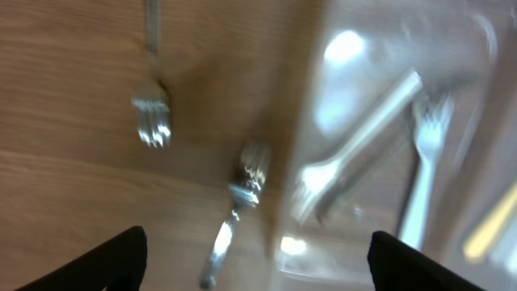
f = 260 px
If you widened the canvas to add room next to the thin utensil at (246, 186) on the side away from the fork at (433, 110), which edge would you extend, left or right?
left
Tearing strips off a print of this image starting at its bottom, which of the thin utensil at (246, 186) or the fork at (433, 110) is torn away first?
the thin utensil
